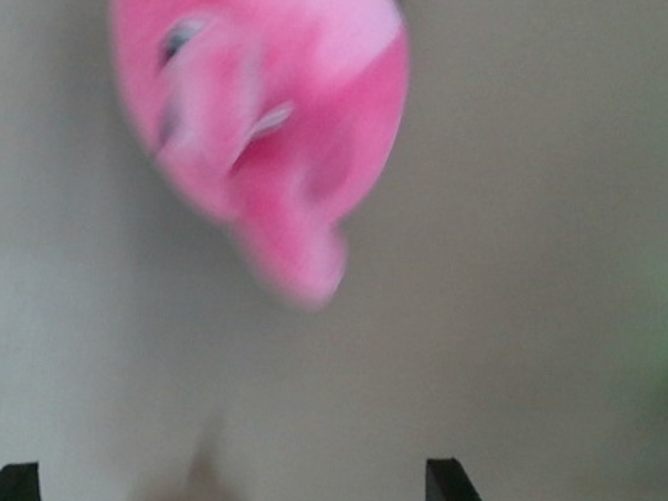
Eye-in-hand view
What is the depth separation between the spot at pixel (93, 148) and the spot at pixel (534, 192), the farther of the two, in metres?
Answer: Approximately 0.127 m.
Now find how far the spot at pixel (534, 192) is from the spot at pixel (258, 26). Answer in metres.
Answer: Approximately 0.337 m.
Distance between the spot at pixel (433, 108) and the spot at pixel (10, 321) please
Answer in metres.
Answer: Approximately 0.349 m.
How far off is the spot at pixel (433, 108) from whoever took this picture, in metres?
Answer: Approximately 0.473 m.
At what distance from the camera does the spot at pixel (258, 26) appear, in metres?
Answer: Approximately 0.271 m.
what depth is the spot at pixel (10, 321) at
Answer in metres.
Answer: Approximately 0.468 m.
